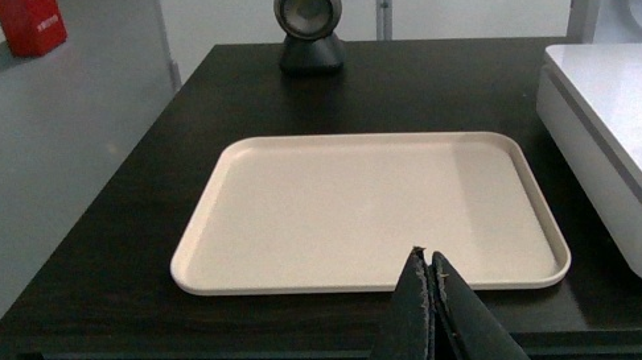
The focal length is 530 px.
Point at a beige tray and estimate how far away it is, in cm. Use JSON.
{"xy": [301, 214], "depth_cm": 47.8}
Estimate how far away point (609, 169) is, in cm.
40.5
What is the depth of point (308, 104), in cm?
67.0
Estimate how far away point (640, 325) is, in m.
0.35
